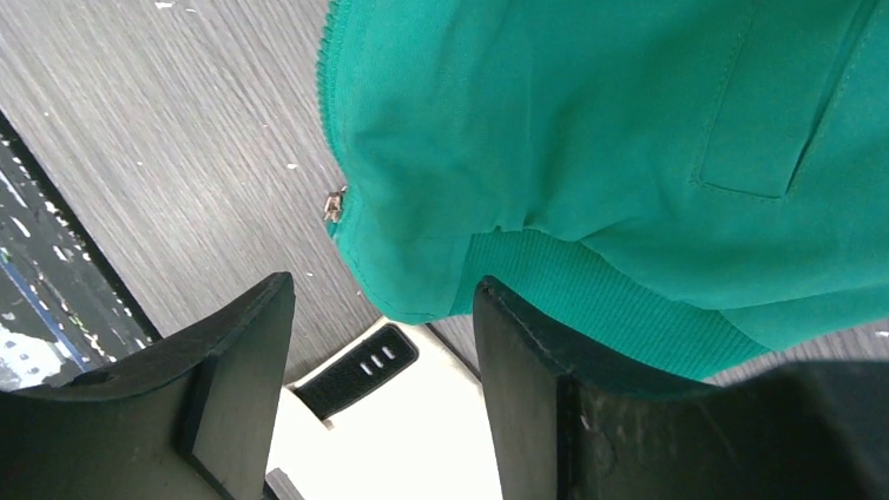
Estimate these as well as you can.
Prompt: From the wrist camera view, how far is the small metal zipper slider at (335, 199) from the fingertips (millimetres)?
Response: 60 millimetres

